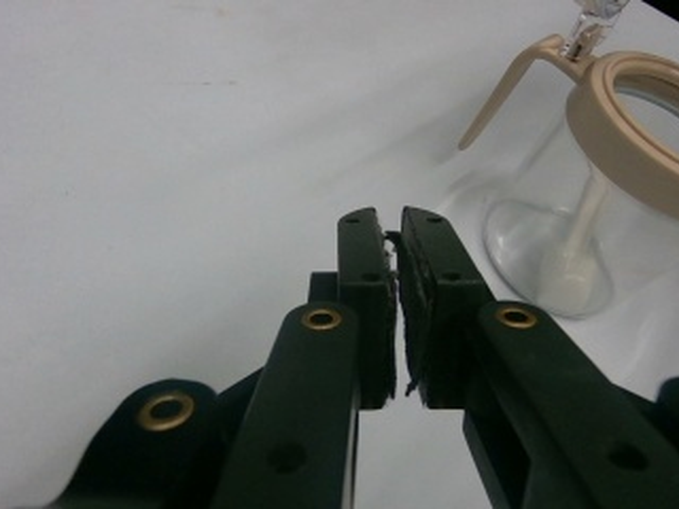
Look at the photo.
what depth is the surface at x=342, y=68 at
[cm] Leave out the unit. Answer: 29.1
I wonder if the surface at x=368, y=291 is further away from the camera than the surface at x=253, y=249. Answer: nope
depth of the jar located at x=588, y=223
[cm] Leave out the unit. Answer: 18.5
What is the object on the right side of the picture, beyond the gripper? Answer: It is a clear container with a beige rim and a beige handle.
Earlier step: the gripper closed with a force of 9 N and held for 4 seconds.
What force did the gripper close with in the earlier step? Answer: The gripper closed with a force of 9 N.
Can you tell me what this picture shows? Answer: A dark robot gripper with its jaws nearly closed reaches over a white surface, with a clear container with beige trim off to the right.
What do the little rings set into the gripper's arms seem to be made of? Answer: Brass-coloured metal
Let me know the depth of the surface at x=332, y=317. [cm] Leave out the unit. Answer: 7.6
